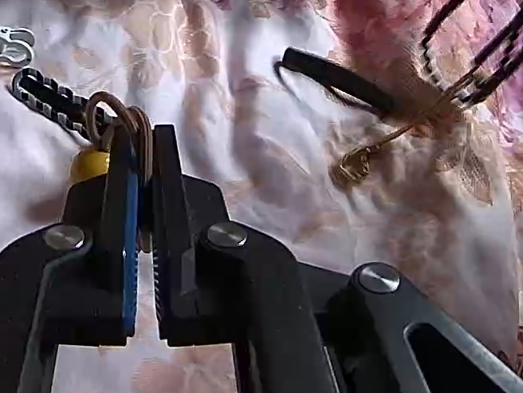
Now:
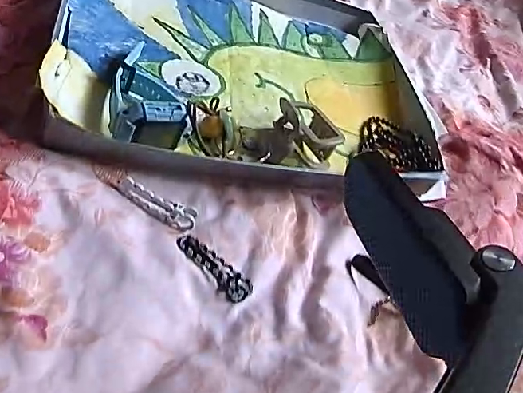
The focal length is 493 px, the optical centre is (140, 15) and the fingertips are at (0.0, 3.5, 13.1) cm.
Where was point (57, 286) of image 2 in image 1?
out of view
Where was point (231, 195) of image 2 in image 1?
[83, 1]
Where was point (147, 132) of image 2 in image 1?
out of view
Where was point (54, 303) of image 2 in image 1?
out of view
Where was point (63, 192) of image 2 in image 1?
out of view
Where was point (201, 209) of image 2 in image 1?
[41, 30]
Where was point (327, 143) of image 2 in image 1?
out of view
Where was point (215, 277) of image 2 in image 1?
[81, 131]
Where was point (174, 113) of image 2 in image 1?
out of view
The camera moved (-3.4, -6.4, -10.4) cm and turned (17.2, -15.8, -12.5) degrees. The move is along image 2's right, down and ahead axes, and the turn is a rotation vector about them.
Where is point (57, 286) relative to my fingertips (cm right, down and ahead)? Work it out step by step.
Match in image 1: out of view, so can't triangulate
Depth: about 23.6 cm
Right of the camera: about -4.5 cm
Down from the camera: about 14.7 cm
From the fingertips = (right, down, depth) - fingertips = (-4.5, 14.7, 23.6) - (0.0, 3.5, 13.1) = (-4.5, 11.2, 10.5) cm
Would the fingertips close on that exact spot? no
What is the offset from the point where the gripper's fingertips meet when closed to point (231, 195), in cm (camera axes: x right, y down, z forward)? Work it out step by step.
Match in image 1: (83, 1)
Lens distortion: too large to triangulate
Depth: about 33.1 cm
Right of the camera: about 6.5 cm
Down from the camera: about 12.8 cm
From the fingertips = (right, down, depth) - fingertips = (6.5, 12.8, 33.1) - (0.0, 3.5, 13.1) = (6.5, 9.3, 20.0) cm
Would the fingertips close on that exact spot? no
